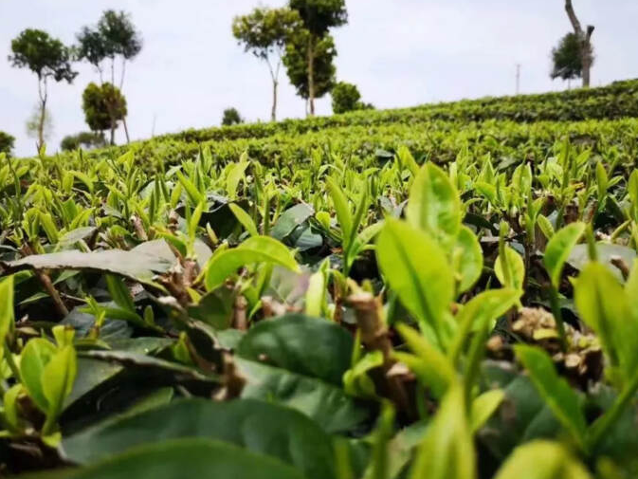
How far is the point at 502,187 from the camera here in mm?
1385

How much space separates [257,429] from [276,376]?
10 cm

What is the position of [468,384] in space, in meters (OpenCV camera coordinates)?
(0.12, 0.11, 0.41)

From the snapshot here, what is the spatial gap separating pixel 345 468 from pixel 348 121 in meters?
14.1

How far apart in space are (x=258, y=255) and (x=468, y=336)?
0.95 ft

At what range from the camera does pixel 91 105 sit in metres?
46.7

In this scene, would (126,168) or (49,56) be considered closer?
(126,168)

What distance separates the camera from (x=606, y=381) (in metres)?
0.54

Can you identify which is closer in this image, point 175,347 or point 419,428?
point 419,428

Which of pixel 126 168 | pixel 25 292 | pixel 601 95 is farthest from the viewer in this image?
pixel 601 95

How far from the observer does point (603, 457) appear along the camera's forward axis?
1.47 feet

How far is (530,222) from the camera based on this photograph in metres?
1.09

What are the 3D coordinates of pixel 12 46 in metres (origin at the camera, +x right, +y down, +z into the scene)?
(-24.07, -15.24, 43.28)

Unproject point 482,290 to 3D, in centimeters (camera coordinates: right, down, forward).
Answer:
(32, 10, 102)

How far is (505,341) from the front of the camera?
0.86 meters

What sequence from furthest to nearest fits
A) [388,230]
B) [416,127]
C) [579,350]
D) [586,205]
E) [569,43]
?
[569,43] > [416,127] > [586,205] > [579,350] > [388,230]

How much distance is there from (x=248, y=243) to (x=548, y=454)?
0.51 m

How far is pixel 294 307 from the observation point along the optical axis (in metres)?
0.73

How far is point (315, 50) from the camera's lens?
3992cm

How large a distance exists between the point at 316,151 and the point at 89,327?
8.06ft

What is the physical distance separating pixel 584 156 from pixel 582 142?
2057mm

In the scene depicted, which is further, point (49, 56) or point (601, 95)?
point (49, 56)

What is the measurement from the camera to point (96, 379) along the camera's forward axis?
0.62 meters
